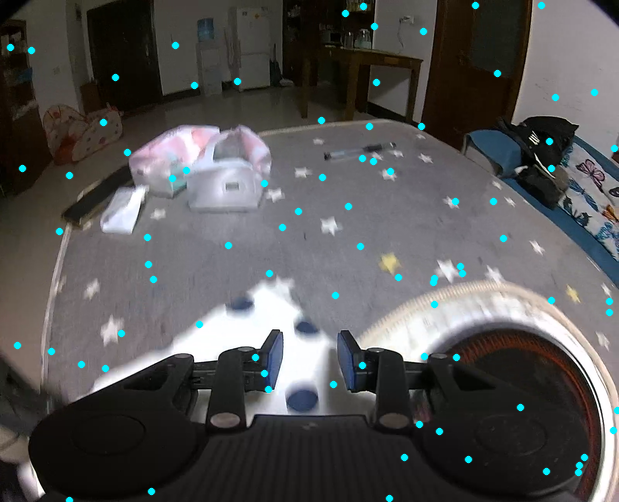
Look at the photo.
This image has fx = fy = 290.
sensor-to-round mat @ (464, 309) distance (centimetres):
22.7
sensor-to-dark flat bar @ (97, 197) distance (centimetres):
33.9
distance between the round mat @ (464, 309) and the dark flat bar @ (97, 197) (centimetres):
49.3
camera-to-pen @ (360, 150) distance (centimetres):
43.8
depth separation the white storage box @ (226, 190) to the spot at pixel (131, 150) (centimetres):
184.2
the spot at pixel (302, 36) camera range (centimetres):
323.5
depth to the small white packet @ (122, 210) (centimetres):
29.4
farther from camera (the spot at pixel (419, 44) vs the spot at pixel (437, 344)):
spot at pixel (419, 44)
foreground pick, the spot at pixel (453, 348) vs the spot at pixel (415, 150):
spot at pixel (453, 348)
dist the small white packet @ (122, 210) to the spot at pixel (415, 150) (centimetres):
47.8
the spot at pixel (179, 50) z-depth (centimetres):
303.2
